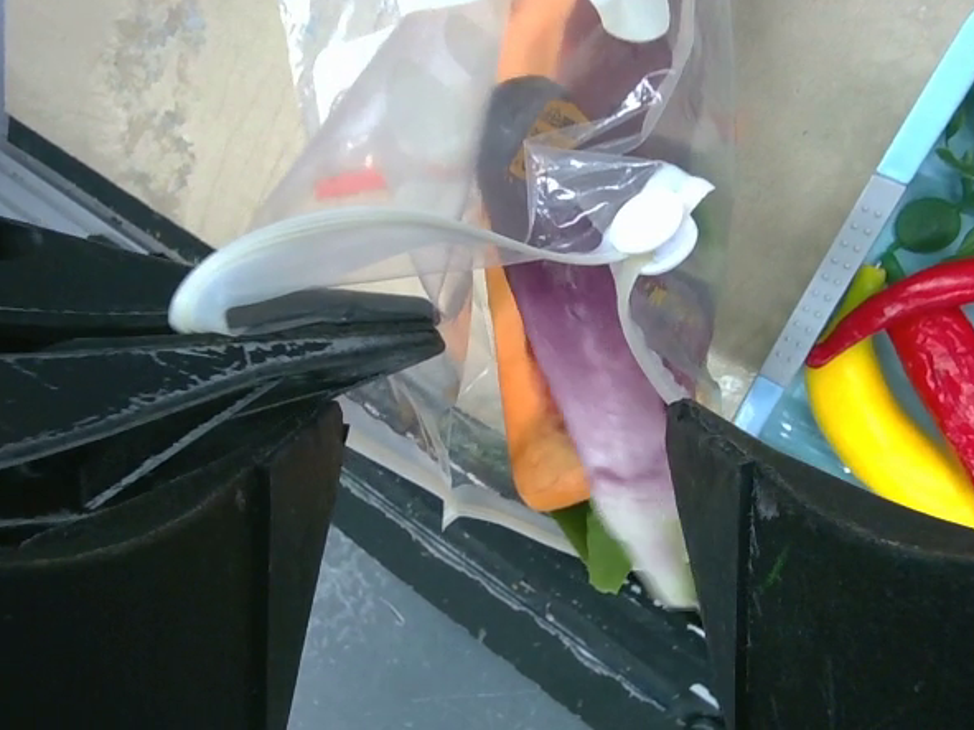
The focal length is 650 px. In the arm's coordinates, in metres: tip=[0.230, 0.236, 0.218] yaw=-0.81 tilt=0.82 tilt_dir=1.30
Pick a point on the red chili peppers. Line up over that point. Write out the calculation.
Red chili peppers: at (959, 384)
Going straight down, the gripper lands at: (572, 371)
Gap right in the image ≈ 0.108 m
Gap up in the image ≈ -0.023 m
Image right, in the arm's axes = (cos(yaw), sin(yaw)) = (cos(-0.81), sin(-0.81)) = (0.689, -0.724)
Image up, in the arm's axes = (-sin(yaw), cos(yaw)) = (0.724, 0.689)
Move = gap right * image right + gap up * image up = 0.108 * (0.689, -0.724) + (-0.023) * (0.724, 0.689) = (0.058, -0.094) m
Goal = tip + move = (0.230, 0.236) + (0.058, -0.094) = (0.288, 0.142) m
Length of the move = sqrt(0.058^2 + (-0.094)^2) = 0.110 m
Lined up before moving (within 0.02 m)? 0.110 >= 0.02, so no
